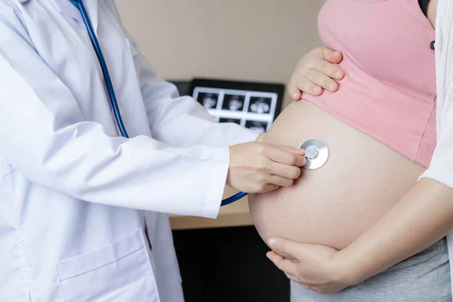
1. Quick check: how far is the surface at column 105, row 39 from the stethoscope chest piece at column 315, row 153? Tell me briefly.
It's about 0.46 m.
2. I'm trying to tell which is farther from the camera, the surface at column 345, row 185 or the surface at column 105, row 39. Tell me briefly.
The surface at column 105, row 39 is the farther one.
3. How far off is the stethoscope chest piece from whoever took this picture? Tell me briefly.
I'd say 1.27 m.
4. What's the z-distance of the surface at column 297, row 167 from the camera? Tell me briefly.
Somewhere near 1.27 m.
5. distance from camera to the surface at column 134, row 246? Tell me briefly.
About 1.42 m from the camera.
6. In three-dimensional space, how far apart are the surface at column 345, row 185 and the surface at column 297, row 167? Tell me briefly.
Straight line: 0.08 m.
